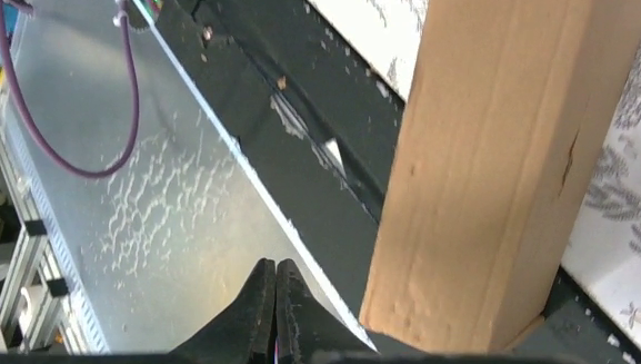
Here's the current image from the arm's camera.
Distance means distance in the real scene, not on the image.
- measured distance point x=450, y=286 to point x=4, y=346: 85.8 centimetres
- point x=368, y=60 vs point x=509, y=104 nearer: Point x=509, y=104
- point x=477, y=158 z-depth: 17.7 centimetres
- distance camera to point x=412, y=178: 19.3 centimetres
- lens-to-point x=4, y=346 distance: 76.1 centimetres
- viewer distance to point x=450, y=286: 18.6 centimetres
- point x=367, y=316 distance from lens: 21.0 centimetres
